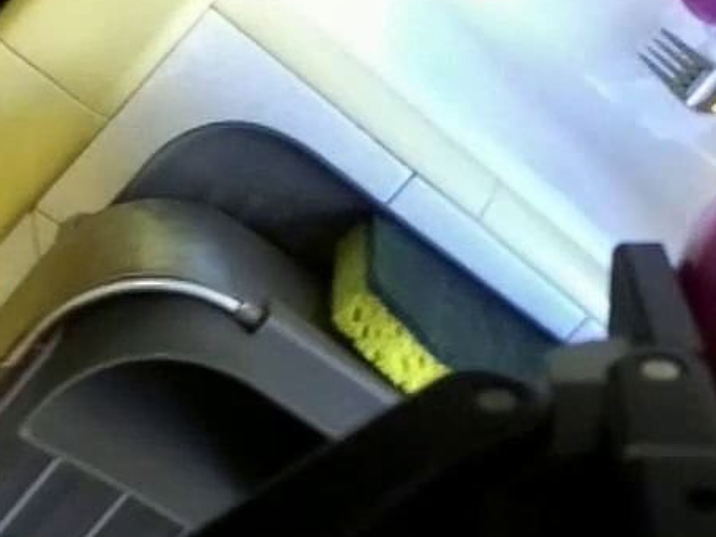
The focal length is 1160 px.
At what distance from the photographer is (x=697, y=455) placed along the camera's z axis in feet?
0.338

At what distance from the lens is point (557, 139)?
0.654 meters

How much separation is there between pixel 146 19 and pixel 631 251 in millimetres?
316

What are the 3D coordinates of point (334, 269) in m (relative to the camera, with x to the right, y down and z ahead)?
(-0.008, 0.000, 0.427)

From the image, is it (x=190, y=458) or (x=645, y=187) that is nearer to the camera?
(x=190, y=458)

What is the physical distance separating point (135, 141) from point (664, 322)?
352mm

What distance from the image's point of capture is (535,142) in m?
0.649

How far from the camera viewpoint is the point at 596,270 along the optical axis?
1.716 feet

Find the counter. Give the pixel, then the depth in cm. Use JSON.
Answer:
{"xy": [222, 84], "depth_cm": 45.6}

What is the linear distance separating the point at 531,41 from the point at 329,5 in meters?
0.199

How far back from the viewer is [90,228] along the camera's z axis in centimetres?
40.4

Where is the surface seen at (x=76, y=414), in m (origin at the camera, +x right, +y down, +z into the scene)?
(-0.082, 0.043, 0.355)

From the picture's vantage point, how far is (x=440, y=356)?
1.261 ft

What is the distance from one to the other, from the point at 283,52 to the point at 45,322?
0.495 feet

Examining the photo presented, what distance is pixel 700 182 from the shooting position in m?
0.685

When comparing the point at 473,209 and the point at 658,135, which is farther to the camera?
the point at 658,135

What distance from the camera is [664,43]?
64.6cm
